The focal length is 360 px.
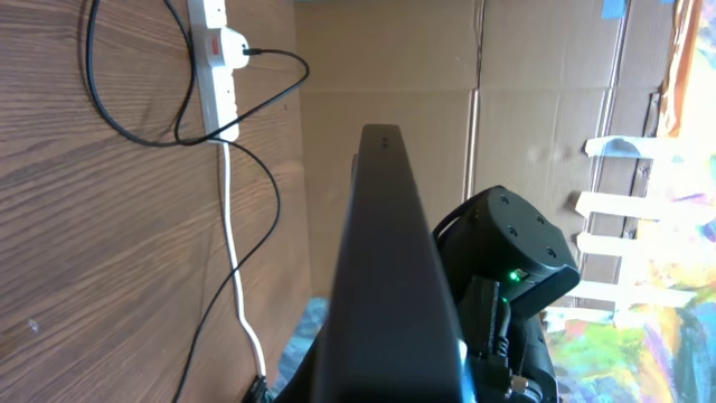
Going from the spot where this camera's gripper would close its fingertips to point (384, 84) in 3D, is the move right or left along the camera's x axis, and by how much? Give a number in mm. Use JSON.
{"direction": "right", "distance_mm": 64}

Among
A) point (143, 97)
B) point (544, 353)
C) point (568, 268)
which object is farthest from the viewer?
point (143, 97)

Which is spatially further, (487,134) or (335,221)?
(335,221)

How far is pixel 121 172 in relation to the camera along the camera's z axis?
0.366 meters

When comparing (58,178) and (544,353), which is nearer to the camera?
(544,353)

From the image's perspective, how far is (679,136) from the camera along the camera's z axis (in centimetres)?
85.4

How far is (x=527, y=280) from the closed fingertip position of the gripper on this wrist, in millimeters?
138

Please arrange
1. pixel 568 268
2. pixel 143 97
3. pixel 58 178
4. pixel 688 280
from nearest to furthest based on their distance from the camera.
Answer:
pixel 568 268 → pixel 58 178 → pixel 143 97 → pixel 688 280

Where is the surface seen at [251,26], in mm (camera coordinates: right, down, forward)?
(-193, -316, 650)

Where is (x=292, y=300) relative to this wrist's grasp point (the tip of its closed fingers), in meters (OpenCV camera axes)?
(-0.165, 0.213, 0.816)

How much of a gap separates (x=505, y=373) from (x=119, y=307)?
383 millimetres

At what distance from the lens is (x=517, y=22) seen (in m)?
0.830

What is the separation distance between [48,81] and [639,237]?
1.190 metres

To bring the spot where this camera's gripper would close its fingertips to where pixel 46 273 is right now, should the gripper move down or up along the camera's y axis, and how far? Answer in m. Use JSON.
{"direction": "down", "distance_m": 0.024}

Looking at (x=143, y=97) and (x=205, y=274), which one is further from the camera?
(x=205, y=274)

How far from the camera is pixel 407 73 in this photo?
2.921ft

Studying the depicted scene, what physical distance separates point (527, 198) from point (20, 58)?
0.972 meters

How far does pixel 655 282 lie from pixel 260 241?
1.032 meters

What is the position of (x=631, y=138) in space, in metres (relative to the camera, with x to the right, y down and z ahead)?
(0.659, -0.154, 0.869)

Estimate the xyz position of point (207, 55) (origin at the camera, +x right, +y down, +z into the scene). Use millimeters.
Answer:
(-197, -191, 471)

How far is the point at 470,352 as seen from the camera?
0.125 meters

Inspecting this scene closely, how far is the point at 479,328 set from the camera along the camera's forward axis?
13.1cm

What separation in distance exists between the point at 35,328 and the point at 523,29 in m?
0.975

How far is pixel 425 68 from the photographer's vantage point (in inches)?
34.75

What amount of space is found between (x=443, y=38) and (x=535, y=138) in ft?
1.088

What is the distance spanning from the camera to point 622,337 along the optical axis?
1.025 meters

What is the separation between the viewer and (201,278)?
513mm
